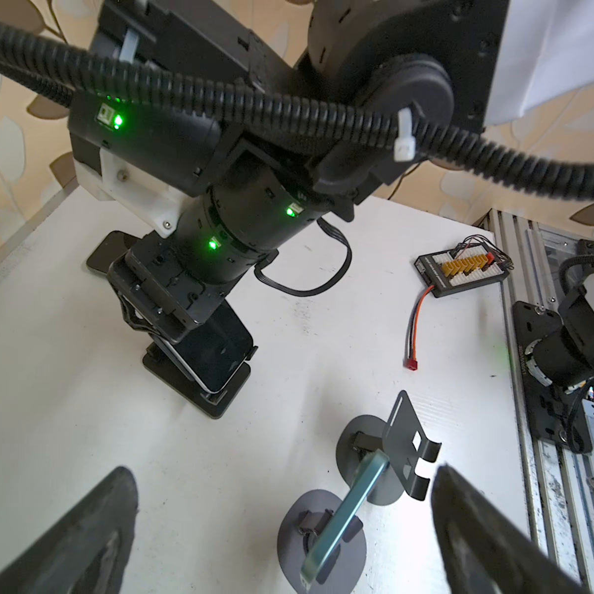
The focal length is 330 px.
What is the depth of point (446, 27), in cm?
11.9
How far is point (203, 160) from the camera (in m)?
0.16
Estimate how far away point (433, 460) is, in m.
0.32
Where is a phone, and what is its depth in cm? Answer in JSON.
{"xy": [117, 242], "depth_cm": 47.1}
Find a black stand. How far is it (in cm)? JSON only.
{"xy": [549, 405], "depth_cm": 41.4}
